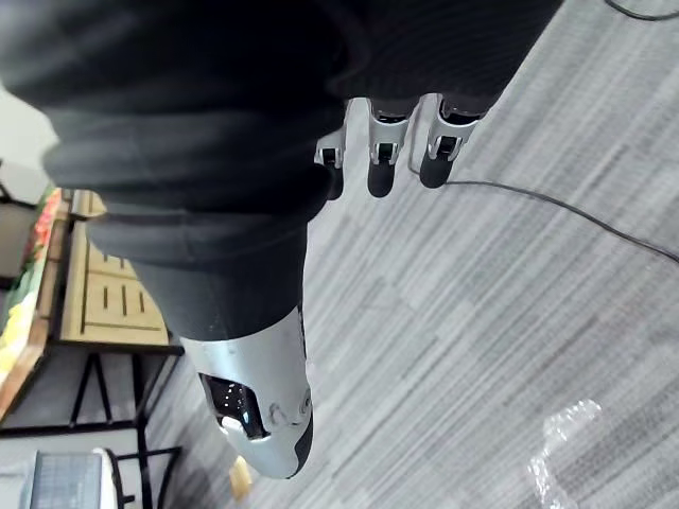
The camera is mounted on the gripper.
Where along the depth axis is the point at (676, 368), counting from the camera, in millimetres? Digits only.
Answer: 439
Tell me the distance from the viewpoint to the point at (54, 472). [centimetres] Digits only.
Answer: 103.4
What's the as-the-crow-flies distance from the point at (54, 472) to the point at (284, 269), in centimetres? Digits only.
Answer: 148.0
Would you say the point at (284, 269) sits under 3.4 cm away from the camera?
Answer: No
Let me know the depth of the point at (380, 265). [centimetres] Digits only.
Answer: 87.1
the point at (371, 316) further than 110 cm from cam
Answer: No
